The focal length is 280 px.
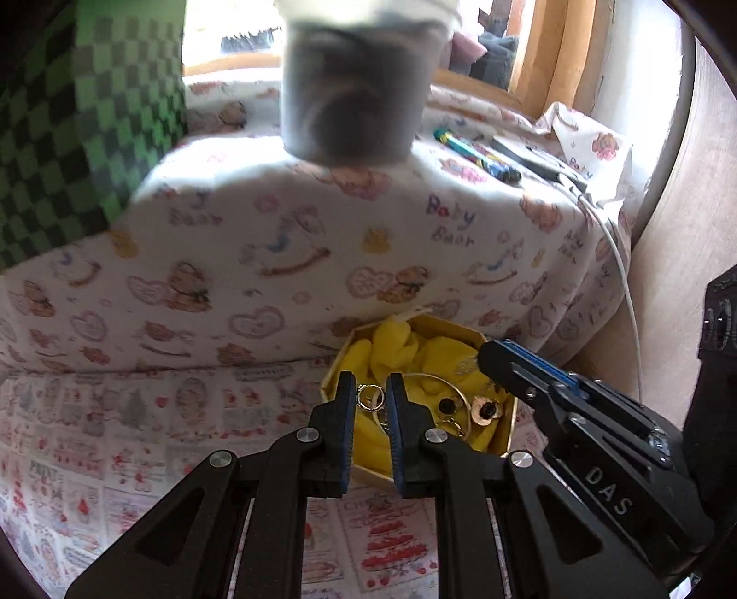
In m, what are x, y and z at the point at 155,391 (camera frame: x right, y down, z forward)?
(-0.161, 0.064, 0.165)

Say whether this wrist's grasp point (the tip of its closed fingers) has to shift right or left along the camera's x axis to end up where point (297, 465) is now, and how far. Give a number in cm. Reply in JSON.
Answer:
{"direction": "left", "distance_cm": 1.8}

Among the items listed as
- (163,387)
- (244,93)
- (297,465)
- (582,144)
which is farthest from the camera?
(582,144)

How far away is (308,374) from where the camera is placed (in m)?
0.20

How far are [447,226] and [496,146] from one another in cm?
12.5

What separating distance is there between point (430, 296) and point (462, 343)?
0.04m

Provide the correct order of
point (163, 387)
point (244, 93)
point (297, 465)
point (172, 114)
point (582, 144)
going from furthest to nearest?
1. point (582, 144)
2. point (163, 387)
3. point (244, 93)
4. point (172, 114)
5. point (297, 465)

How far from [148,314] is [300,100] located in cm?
14.7

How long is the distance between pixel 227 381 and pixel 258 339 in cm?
4.5

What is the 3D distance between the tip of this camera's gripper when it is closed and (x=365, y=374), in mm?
53

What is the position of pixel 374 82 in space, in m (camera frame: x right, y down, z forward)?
(0.003, -0.100, 0.096)

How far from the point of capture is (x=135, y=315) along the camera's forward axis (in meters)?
0.13

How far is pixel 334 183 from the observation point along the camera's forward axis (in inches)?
4.52

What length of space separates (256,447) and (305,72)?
0.21m

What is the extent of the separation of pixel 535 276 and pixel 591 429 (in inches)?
6.37

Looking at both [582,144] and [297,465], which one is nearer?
[297,465]

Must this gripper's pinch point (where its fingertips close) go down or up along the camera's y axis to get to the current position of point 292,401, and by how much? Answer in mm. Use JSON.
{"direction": "down", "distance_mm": 31}

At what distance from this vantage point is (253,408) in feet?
0.58

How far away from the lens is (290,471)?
2.47 inches

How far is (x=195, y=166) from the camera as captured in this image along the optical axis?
10.8cm

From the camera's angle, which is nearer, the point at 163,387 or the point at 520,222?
the point at 520,222

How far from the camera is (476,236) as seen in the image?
0.15m

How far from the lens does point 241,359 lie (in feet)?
0.63

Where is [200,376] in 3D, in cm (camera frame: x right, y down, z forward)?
(-12.5, 5.1, 18.2)

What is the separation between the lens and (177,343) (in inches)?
6.37

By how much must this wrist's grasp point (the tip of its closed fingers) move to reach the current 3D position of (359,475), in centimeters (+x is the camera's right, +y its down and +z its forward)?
(-0.3, 5.8, 0.8)

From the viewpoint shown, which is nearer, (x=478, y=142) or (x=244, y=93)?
(x=244, y=93)
